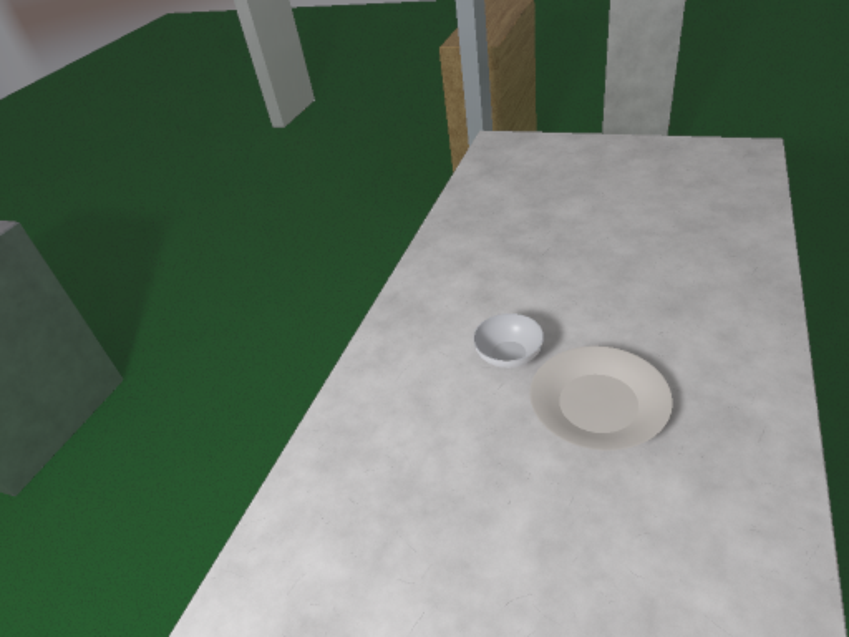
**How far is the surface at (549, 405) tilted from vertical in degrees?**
65 degrees

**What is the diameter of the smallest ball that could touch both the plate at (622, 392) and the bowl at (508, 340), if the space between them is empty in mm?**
15 millimetres

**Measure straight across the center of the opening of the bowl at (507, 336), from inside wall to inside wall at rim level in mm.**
94 millimetres

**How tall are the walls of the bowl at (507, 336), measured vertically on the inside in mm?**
33 millimetres

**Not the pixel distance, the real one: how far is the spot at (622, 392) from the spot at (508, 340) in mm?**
178 millimetres

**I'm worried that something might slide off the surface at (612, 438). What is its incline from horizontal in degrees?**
23 degrees

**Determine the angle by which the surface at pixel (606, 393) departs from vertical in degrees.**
90 degrees

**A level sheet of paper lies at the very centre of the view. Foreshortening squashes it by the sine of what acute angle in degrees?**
41 degrees

